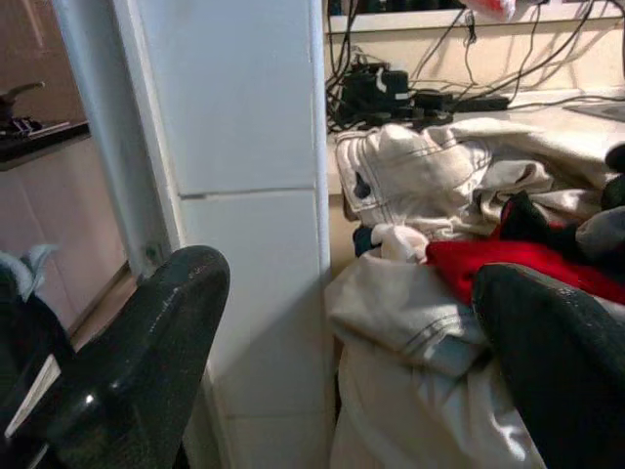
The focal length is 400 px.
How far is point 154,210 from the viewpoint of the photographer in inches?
13.06

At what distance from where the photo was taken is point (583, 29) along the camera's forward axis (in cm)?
92.2

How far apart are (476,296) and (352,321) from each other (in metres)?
0.20

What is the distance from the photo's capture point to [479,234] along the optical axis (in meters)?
0.37

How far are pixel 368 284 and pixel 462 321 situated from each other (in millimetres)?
75

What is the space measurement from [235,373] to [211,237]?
0.17 meters

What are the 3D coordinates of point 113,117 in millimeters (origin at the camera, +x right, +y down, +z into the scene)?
(-151, -91, 293)

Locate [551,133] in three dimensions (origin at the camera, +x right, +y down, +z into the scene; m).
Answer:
(0.219, -0.097, 0.361)

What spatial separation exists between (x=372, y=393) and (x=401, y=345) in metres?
0.07

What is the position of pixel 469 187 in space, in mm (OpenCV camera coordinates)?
(143, -47, 365)

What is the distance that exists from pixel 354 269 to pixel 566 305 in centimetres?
24.6

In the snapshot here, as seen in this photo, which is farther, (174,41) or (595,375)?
(174,41)

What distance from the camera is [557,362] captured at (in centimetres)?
6.8

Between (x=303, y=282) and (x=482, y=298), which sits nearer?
(x=482, y=298)

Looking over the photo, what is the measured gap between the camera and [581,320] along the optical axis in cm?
6.5

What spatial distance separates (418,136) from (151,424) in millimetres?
334

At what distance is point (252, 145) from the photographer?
1.057 ft

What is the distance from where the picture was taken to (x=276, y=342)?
1.366ft

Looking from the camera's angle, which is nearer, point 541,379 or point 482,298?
point 541,379

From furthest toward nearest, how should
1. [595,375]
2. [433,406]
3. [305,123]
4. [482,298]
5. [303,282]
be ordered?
[303,282] → [305,123] → [433,406] → [482,298] → [595,375]

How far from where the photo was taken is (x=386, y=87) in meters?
0.79

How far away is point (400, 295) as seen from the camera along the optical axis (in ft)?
0.89

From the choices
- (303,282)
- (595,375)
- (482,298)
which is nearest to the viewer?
(595,375)
